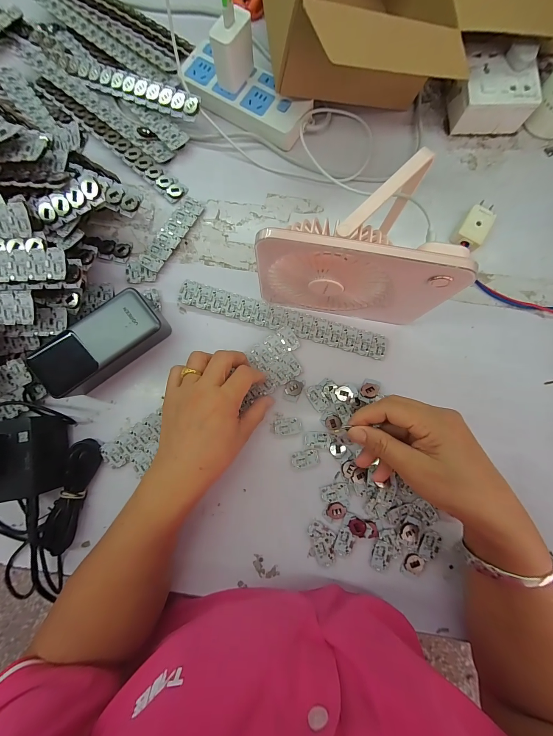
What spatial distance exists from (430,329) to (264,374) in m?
0.204

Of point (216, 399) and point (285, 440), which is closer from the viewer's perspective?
point (216, 399)

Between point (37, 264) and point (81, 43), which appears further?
point (81, 43)

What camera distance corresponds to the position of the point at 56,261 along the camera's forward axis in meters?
0.265

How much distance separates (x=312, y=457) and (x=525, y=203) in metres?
0.423

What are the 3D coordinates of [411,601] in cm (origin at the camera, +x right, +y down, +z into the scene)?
(14.2, 24.5, 29.7)

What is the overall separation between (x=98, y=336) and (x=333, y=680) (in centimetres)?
33.1

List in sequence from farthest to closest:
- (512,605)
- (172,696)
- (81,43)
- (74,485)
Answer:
1. (81,43)
2. (74,485)
3. (512,605)
4. (172,696)

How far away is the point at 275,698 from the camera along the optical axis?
0.166 metres

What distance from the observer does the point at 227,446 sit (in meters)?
0.250

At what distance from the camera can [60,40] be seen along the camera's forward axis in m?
0.385

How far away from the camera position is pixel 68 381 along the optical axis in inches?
11.15

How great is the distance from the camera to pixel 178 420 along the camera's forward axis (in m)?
0.253

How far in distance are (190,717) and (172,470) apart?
5.58 inches

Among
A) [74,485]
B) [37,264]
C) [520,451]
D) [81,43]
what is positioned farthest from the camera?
[81,43]

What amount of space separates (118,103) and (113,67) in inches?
1.40

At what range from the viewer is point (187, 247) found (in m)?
0.354

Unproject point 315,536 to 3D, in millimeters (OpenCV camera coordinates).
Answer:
(42, 180, 302)

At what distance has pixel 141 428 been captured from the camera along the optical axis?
0.316 meters

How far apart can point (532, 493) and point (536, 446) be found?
0.053m

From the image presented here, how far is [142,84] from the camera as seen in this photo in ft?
1.166

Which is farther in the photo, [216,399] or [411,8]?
[411,8]

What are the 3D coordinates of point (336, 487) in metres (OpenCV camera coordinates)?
(0.066, 0.131, 0.311)
